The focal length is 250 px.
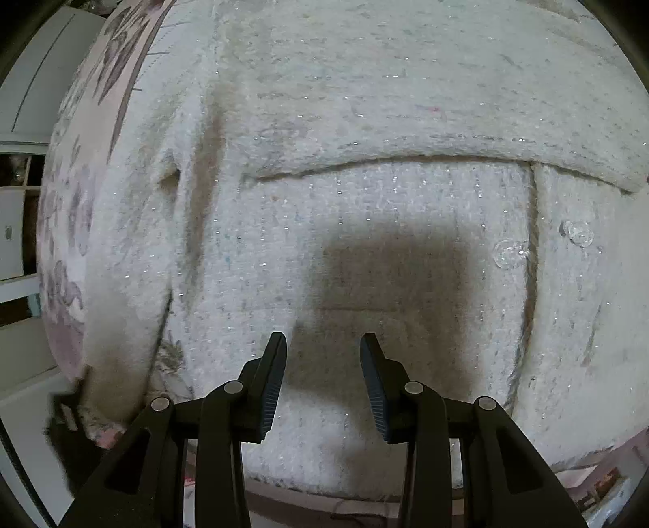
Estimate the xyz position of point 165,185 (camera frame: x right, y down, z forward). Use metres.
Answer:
(-0.120, -0.061, 0.150)

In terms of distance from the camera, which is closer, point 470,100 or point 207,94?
point 470,100

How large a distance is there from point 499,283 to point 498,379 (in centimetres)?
5.9

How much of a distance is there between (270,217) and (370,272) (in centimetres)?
6.3

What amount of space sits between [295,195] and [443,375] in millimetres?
130

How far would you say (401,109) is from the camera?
0.368 ft

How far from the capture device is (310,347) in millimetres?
136

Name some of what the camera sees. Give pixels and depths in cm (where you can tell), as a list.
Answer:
- floral pink bedcover (69, 228)
- cream knit cardigan (365, 211): 12.5 cm

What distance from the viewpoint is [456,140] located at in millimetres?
109

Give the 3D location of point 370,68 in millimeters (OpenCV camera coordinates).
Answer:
(26, -119, 113)

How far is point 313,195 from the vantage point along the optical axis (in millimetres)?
130

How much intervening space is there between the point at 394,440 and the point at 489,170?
13.7 centimetres

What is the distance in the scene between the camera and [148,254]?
0.515 ft

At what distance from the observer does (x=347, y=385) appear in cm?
13.2

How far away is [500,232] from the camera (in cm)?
11.1

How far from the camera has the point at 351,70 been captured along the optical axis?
4.56 inches
